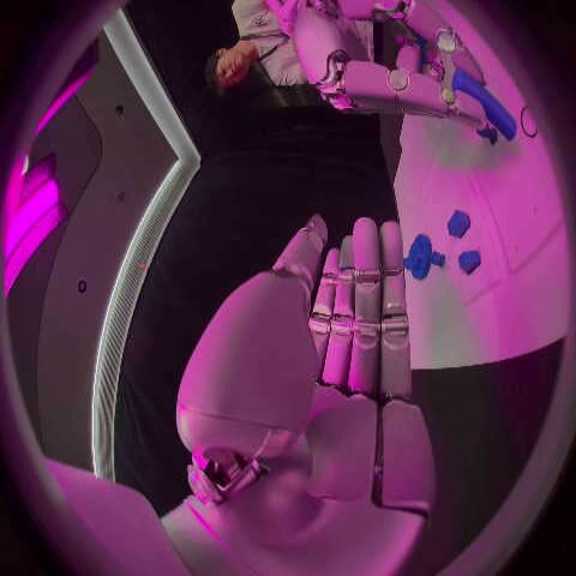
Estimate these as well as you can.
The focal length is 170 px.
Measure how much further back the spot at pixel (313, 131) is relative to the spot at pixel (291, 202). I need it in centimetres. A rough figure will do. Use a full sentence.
Subtracting the depth of the spot at pixel (291, 202) from that of the spot at pixel (313, 131) gives 20 centimetres.
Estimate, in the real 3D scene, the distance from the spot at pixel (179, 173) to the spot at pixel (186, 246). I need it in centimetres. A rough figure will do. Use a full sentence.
Going straight from the spot at pixel (179, 173) to the spot at pixel (186, 246) covers 94 centimetres.
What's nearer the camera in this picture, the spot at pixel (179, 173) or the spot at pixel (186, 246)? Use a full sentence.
When the spot at pixel (179, 173) and the spot at pixel (186, 246) are compared by distance to the camera, the closer is the spot at pixel (186, 246).
